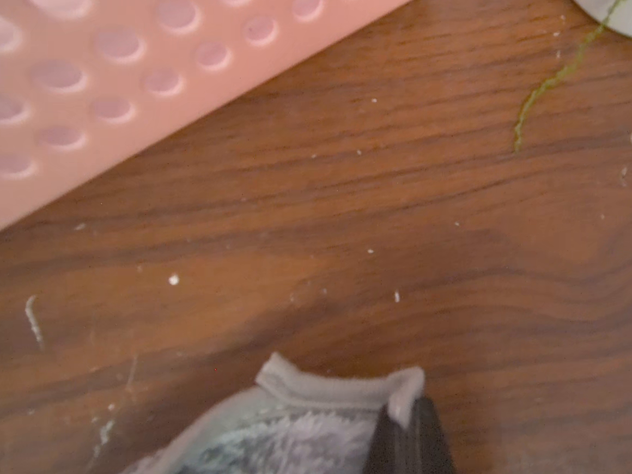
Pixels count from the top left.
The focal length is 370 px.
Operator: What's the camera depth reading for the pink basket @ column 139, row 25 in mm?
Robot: 89mm
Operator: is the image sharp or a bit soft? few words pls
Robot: A bit soft and grainy
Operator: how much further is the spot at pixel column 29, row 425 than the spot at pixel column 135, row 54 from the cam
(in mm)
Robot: 43mm
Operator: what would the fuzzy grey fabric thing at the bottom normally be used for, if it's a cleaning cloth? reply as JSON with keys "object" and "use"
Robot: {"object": "cleaning cloth", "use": "wiping and drying surfaces"}
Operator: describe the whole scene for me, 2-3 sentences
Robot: A brown wood-grain surface fills most of the view, with small white specks and marks scattered on it. A pink plastic item with rows of oval dimples or holes is at the top left, and a fuzzy grey cloth with a pale edging is at the bottom next to something dark. At the top right there's a wavy green strand and the edge of a whitish object.
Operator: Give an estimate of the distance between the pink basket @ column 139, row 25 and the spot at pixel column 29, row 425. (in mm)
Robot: 121mm
